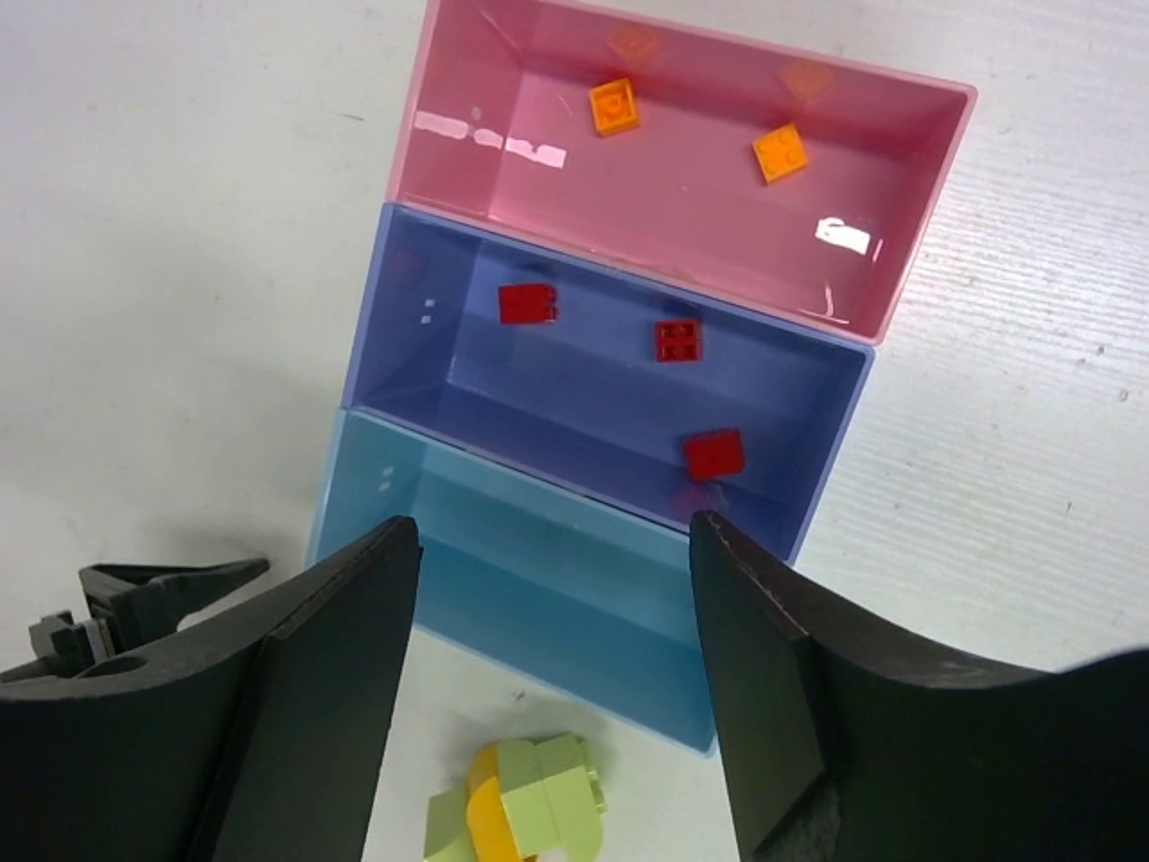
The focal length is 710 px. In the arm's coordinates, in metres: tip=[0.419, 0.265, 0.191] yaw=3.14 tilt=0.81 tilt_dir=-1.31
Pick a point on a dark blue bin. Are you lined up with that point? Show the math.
Dark blue bin: pixel (593, 387)
Where the gripper would land if it went straight down: (665, 443)
Offset right in the picture ≈ -0.031 m
Offset up in the picture ≈ 0.023 m
Picture right, in the arm's axes = (cos(yaw), sin(yaw)) = (cos(3.14), sin(3.14)) = (-1.000, 0.002)
Picture up, in the arm's axes = (-sin(yaw), cos(yaw)) = (-0.002, -1.000)
Move = offset right × picture right + offset up × picture up = -0.031 × (-1.000, 0.002) + 0.023 × (-0.002, -1.000) = (0.031, -0.023) m
New position = tip + move = (0.419, 0.265) + (0.031, -0.023) = (0.450, 0.242) m
Distance to move = √(0.031² + (-0.023)²) = 0.039 m
Lined up (within 0.02 m)? 0.039 ≥ 0.02, so no
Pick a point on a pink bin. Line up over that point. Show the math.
Pink bin: pixel (929, 194)
Where the gripper would land if it went straight down: (665, 443)
Offset right in the picture ≈ 0.086 m
Offset up in the picture ≈ 0.080 m
Picture right, in the arm's axes = (cos(yaw), sin(yaw)) = (cos(3.14), sin(3.14)) = (-1.000, 0.002)
Picture up, in the arm's axes = (-sin(yaw), cos(yaw)) = (-0.002, -1.000)
Move = offset right × picture right + offset up × picture up = 0.086 × (-1.000, 0.002) + 0.080 × (-0.002, -1.000) = (-0.086, -0.080) m
New position = tip + move = (0.419, 0.265) + (-0.086, -0.080) = (0.333, 0.185) m
Distance to move = √((-0.086)² + (-0.080)²) = 0.117 m
Lined up already (within 0.02 m)? 0.117 ≥ 0.02, so no
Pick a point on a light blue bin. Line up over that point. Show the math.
Light blue bin: pixel (541, 575)
Where the gripper would land if it went straight down: (665, 443)
Offset right in the picture ≈ -0.058 m
Offset up in the picture ≈ -0.063 m
Picture right, in the arm's axes = (cos(yaw), sin(yaw)) = (cos(3.14), sin(3.14)) = (-1.000, 0.002)
Picture up, in the arm's axes = (-sin(yaw), cos(yaw)) = (-0.002, -1.000)
Move = offset right × picture right + offset up × picture up = -0.058 × (-1.000, 0.002) + (-0.063) × (-0.002, -1.000) = (0.058, 0.063) m
New position = tip + move = (0.419, 0.265) + (0.058, 0.063) = (0.477, 0.328) m
Distance to move = √(0.058² + 0.063²) = 0.086 m
Lined up already (within 0.02 m)? 0.086 ≥ 0.02, so no
